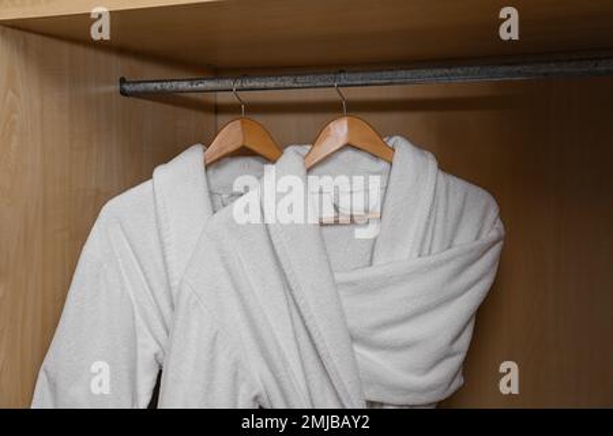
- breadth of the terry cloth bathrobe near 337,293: 60cm
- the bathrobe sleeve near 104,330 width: 18cm
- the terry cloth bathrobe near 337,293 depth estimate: 182cm
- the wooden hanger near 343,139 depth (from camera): 193cm
